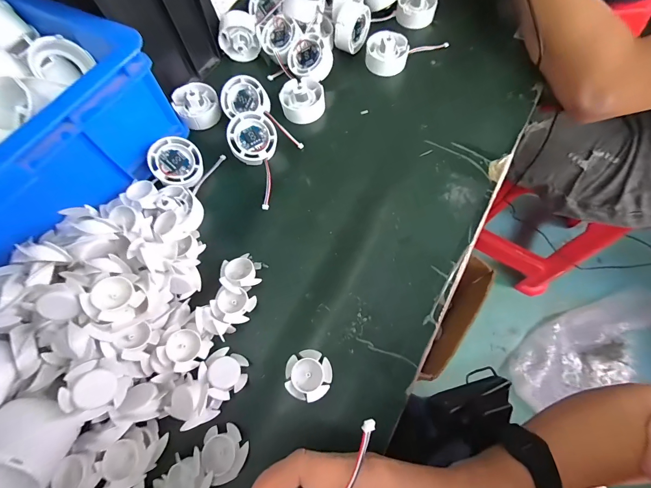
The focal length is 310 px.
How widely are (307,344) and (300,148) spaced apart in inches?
8.93

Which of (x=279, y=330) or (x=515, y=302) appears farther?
(x=515, y=302)

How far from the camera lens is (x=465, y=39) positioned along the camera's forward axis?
42.8 cm

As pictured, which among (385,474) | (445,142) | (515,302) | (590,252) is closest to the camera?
(385,474)

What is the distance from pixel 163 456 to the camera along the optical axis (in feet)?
0.843

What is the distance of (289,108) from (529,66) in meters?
0.316

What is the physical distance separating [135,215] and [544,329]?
3.729ft

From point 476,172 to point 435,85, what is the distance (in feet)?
0.466

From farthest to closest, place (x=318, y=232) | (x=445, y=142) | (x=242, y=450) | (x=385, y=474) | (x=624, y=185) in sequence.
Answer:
(x=624, y=185), (x=445, y=142), (x=318, y=232), (x=242, y=450), (x=385, y=474)

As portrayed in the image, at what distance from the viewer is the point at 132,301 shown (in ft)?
0.791

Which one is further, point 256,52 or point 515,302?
point 515,302

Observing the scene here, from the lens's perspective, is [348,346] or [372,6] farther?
[372,6]

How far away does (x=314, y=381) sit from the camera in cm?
28.0

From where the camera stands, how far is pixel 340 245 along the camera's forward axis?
32.4 cm

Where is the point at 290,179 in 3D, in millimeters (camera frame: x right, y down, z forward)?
(-41, -76, 359)

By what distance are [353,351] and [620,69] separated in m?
0.406

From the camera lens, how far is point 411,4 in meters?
0.427

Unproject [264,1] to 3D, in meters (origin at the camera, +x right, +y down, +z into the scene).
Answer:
(-0.085, -0.340, 0.427)

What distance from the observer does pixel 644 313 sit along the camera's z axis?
36.12 inches

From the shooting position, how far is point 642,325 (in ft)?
3.008

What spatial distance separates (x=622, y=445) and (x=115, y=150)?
1.664 ft

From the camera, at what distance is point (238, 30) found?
40.0cm

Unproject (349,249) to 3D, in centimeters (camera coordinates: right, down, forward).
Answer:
(2.6, 0.6, 32.2)
